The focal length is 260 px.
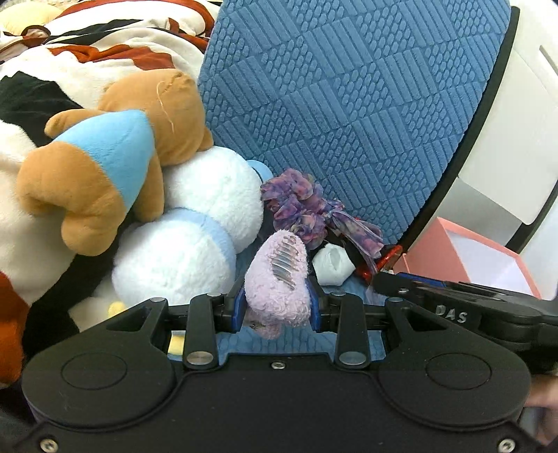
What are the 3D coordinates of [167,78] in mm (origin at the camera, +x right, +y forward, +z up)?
(-97, 191, 131)

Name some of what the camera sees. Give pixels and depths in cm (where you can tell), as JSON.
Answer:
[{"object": "brown plush", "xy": [102, 177]}, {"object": "purple scrunchie", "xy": [296, 205]}, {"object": "fluffy lilac hair clip", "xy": [279, 279], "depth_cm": 13.3}]

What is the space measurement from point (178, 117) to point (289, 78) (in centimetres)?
15.4

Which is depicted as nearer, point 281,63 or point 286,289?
point 286,289

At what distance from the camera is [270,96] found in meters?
0.296

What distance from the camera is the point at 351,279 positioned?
0.347 m

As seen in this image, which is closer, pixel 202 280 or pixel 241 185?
pixel 202 280

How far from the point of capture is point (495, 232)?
0.459m

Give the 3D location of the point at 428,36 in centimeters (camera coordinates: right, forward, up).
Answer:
(18.7, 21.9, 23.7)

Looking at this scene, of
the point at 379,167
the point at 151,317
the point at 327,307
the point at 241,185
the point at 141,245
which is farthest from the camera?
the point at 379,167

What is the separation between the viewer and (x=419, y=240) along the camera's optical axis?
36.9 centimetres

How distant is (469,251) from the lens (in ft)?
1.284

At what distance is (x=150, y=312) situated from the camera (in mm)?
84

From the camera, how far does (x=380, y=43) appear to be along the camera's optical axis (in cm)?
23.6

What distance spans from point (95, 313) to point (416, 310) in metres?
0.265

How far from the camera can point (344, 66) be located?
10.34 inches

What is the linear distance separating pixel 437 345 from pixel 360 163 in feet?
1.013

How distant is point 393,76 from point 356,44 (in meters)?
0.060
